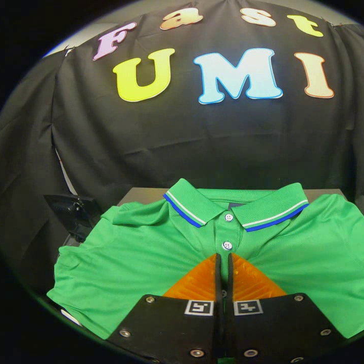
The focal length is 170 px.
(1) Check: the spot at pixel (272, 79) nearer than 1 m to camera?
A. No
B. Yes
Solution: B
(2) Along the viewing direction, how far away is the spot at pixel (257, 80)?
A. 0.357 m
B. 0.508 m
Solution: B
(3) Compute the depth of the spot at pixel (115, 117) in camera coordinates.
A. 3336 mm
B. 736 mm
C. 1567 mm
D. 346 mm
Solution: B
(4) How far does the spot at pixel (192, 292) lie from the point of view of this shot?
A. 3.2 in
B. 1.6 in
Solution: A
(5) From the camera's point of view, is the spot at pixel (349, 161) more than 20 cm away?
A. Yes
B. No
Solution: A
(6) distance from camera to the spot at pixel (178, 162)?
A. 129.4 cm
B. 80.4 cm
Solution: B
